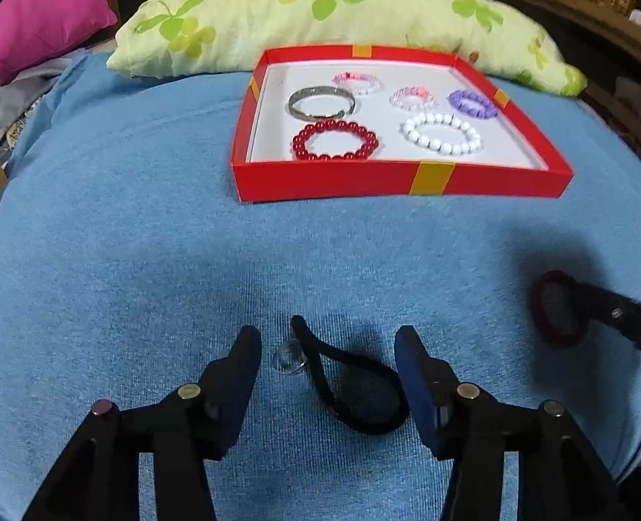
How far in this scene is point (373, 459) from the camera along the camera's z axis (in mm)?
113

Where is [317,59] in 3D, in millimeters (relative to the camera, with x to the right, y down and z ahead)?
(-5, -260, 335)

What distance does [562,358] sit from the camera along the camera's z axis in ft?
0.427

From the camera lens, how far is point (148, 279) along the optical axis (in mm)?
162

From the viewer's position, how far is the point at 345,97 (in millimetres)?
272

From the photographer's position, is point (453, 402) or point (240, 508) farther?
point (240, 508)

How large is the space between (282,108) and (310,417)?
25.8cm

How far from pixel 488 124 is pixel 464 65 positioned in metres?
0.134

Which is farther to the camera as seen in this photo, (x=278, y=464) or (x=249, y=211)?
(x=249, y=211)

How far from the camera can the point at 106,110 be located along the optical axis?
0.317m

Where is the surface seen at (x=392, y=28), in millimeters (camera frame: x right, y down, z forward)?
(93, -302, 307)

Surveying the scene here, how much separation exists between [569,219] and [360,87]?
0.244m

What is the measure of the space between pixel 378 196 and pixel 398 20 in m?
0.297

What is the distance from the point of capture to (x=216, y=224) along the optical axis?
18.5cm

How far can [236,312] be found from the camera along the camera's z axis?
0.497 ft

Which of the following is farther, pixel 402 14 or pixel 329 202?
pixel 402 14

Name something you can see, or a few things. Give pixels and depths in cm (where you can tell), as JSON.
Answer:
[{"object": "green flowered pillow", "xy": [325, 21], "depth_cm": 30.5}, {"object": "silver bangle", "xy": [322, 103]}, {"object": "red box", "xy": [325, 183], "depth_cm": 18.5}, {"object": "blue cloth", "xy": [125, 261], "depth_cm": 16.9}, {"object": "clear bead", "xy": [288, 358]}, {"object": "black hair tie", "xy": [320, 370]}]

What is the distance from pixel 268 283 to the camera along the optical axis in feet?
0.529
